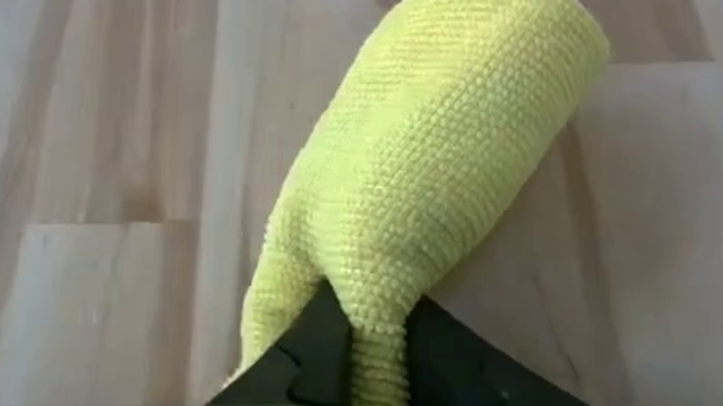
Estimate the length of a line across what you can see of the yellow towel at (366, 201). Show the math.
Physical size ≈ 3.9 cm
Edges: (290, 168), (471, 248)
Size in the image = √((471 − 290)² + (248 − 168)²) = 198 px
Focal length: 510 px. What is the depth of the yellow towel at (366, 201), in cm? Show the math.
Depth = focal length × physical size ÷ size in the image = 510 × 3.9 ÷ 198 = 10.0 cm
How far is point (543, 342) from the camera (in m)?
0.097
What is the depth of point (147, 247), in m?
0.103
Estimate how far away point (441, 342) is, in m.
0.077
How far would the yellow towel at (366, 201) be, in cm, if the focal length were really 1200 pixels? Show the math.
Depth = focal length × physical size ÷ size in the image = 1200 × 3.9 ÷ 198 = 23.6 cm
